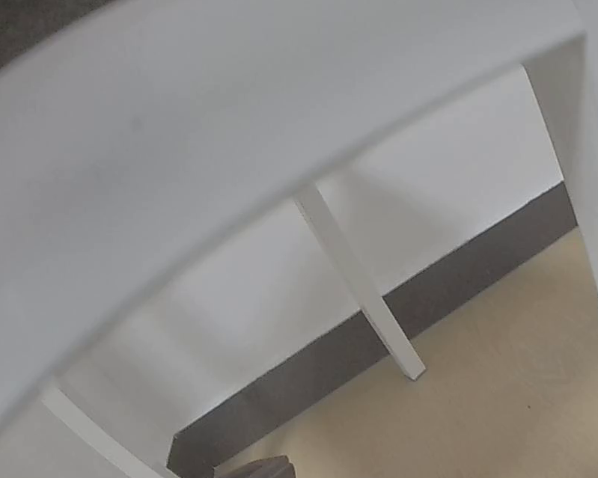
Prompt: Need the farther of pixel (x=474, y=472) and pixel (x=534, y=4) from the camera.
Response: Pixel (x=474, y=472)

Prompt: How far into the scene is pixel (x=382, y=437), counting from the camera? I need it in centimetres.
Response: Roughly 45.5 centimeters

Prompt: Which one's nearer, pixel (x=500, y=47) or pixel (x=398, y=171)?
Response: Pixel (x=500, y=47)

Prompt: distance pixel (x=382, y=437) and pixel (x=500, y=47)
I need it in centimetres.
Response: Roughly 48.9 centimeters

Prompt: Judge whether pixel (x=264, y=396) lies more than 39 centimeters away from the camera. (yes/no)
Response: Yes

